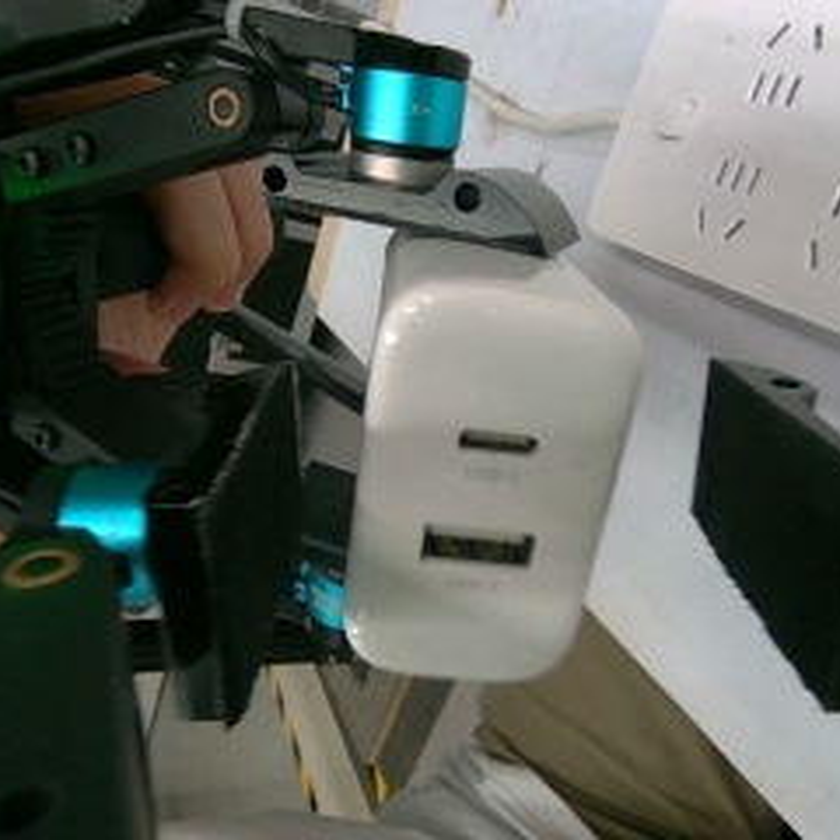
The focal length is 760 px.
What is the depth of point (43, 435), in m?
0.138
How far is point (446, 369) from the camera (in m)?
0.082
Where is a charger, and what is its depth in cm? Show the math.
Pixel: (505, 344)
Edge pixels: (366, 447), (612, 484)
Span in pixels = √((612 − 366)² + (484 − 447)²) = 249 px
Real span ≈ 2.8 cm
Depth = focal length × real span / span in pixels = 760 × 2.8 / 249 = 8.5 cm
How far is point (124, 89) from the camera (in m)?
0.126
